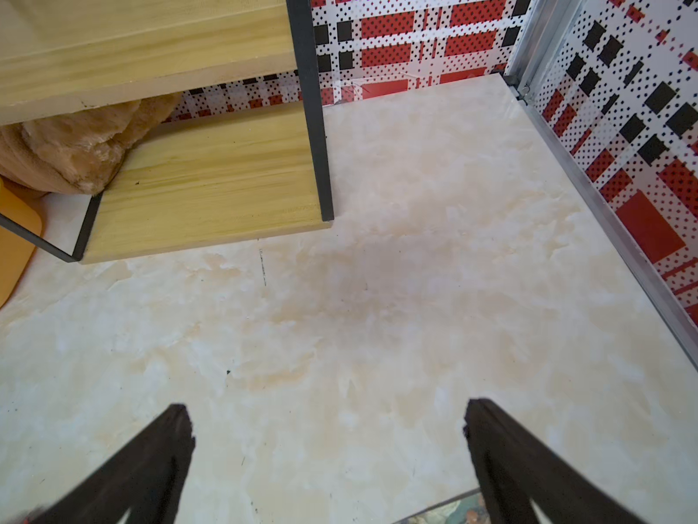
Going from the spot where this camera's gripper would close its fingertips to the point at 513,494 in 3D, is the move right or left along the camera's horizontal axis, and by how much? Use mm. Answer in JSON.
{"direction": "right", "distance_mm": 51}

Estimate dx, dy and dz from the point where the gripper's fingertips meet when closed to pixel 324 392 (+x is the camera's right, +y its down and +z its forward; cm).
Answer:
(-1.5, 5.5, 15.8)

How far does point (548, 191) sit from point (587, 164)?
100 millimetres

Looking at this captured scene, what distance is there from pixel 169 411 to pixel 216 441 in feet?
0.615

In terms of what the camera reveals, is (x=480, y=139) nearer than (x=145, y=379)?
No

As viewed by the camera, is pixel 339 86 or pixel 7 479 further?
pixel 339 86

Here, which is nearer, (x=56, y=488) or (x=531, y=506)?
(x=531, y=506)

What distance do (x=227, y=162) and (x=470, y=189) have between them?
298 millimetres

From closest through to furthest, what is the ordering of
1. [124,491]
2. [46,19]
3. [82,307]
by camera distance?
1. [124,491]
2. [46,19]
3. [82,307]

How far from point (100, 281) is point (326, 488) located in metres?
0.307

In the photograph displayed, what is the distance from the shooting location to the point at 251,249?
31.9cm

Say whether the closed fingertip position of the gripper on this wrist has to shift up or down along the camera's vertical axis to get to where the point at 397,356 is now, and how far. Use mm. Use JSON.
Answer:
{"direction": "down", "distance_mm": 29}

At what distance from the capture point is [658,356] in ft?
0.860

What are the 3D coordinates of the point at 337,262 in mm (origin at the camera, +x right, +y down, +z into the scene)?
(-13, 0, 310)

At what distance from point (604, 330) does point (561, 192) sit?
0.144 meters

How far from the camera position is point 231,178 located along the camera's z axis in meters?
0.355

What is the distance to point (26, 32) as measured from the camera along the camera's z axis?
8.15 inches

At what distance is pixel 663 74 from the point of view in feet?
0.977

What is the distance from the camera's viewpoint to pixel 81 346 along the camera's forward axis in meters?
0.274

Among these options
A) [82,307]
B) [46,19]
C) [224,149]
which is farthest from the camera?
[224,149]

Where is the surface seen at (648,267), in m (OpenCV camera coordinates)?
(0.305, 0.005, 0.328)

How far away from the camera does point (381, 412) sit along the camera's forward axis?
0.247 meters

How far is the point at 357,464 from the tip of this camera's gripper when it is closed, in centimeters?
16.7

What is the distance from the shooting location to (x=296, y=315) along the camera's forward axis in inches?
11.21

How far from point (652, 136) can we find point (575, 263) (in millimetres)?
145

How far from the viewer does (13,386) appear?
0.848 feet

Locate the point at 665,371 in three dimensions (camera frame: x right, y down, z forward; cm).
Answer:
(25.2, 8.2, 25.7)
